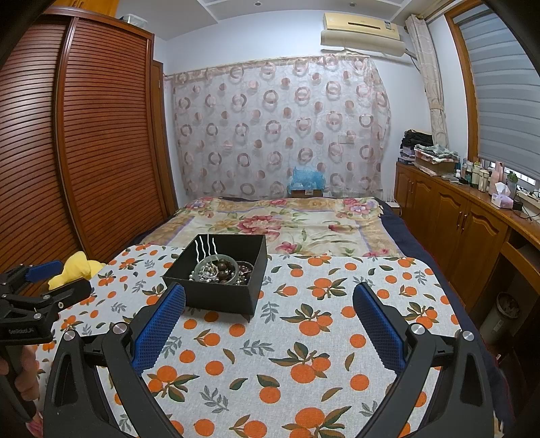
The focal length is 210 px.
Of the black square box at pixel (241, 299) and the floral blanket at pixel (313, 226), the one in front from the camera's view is the black square box.
